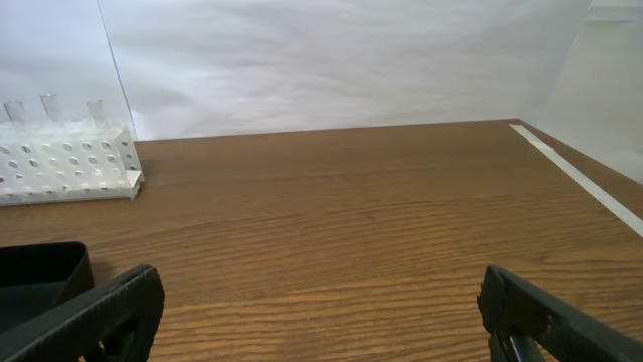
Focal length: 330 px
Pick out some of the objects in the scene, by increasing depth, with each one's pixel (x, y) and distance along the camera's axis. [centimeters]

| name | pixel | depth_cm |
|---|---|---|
| black plastic bin | [35, 279] | 30.5 |
| white test tube rack | [55, 158] | 39.6 |

